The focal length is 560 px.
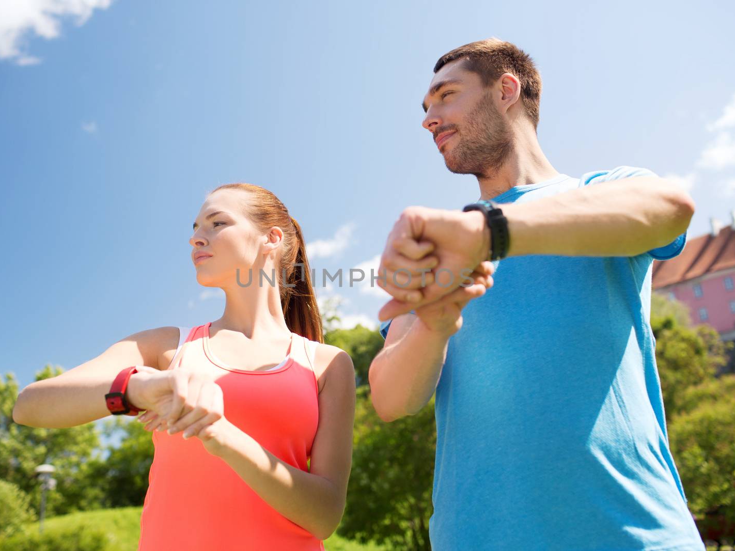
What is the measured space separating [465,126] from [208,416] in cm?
157

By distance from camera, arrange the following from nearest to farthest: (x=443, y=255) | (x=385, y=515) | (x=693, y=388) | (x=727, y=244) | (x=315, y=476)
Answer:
1. (x=443, y=255)
2. (x=315, y=476)
3. (x=385, y=515)
4. (x=693, y=388)
5. (x=727, y=244)

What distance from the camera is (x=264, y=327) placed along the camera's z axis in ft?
8.31

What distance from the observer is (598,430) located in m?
1.65

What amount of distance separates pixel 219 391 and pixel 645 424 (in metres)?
1.27

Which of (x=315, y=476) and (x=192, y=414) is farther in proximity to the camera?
(x=315, y=476)

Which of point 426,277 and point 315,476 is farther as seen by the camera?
point 315,476

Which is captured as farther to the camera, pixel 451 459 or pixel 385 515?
pixel 385 515

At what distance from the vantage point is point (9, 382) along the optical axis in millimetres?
41547

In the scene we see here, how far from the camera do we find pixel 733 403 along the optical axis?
15794 millimetres

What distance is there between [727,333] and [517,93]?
54621mm

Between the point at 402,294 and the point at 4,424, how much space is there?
48.0 meters

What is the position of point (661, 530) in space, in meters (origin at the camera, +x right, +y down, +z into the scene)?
(0.79, 0.69, 1.54)

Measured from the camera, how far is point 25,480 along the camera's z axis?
37.5m

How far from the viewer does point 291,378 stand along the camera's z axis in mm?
2187

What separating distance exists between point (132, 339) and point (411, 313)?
1091mm

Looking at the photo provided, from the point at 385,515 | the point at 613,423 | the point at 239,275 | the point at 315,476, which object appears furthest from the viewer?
the point at 385,515

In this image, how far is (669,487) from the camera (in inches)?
64.6

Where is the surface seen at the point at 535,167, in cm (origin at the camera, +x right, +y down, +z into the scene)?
(71, -45, 239)

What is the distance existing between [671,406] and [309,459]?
24149 millimetres

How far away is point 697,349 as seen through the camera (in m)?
28.6

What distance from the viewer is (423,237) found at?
135 centimetres

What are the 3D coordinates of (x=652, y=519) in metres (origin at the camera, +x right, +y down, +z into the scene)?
(0.77, 0.66, 1.54)
